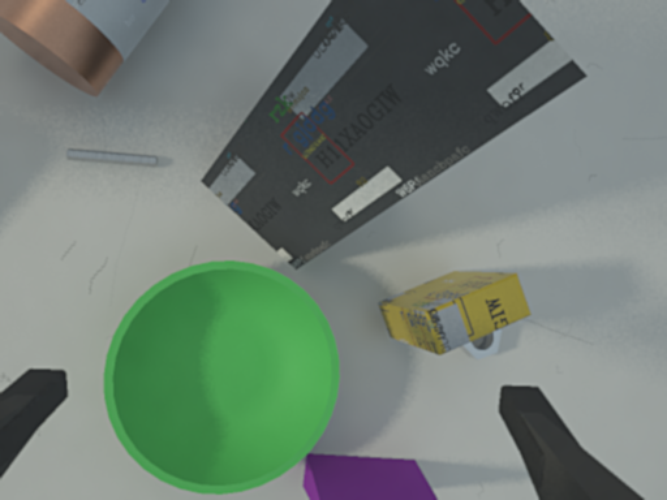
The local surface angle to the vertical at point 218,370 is 90 deg.
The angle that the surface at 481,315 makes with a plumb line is 90 deg.
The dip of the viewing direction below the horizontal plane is 76 deg.
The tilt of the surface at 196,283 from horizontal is 60 deg.
